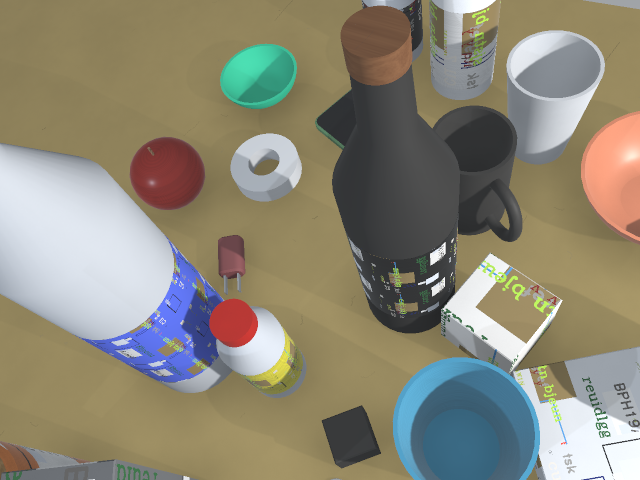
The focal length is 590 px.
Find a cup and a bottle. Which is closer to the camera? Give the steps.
Cup: at (465, 423), depth ≈ 45.5 cm
Bottle: at (395, 180), depth ≈ 31.2 cm
Compare the depths: 31.2 < 45.5
Closer to the camera: bottle
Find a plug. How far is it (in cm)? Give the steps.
Position in the image: (231, 259)
Endpoints: (218, 265), (244, 265)
Apparent span = 244 - 218 = 26 px
Physical span ≈ 2.4 cm
Depth = focal length * physical span / apparent span = 590 * 2.4 / 26 = 54.5 cm
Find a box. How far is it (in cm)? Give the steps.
Position in the image: (498, 314)
Endpoints: (461, 286), (535, 343)
Apparent span = sqrt((535 - 461)^2 + (343 - 286)^2) = 93 px
Physical span ≈ 6.6 cm
Depth = focal length * physical span / apparent span = 590 * 6.6 / 93 = 41.9 cm
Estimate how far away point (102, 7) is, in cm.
76.8
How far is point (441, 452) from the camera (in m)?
0.448
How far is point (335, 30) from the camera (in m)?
0.672
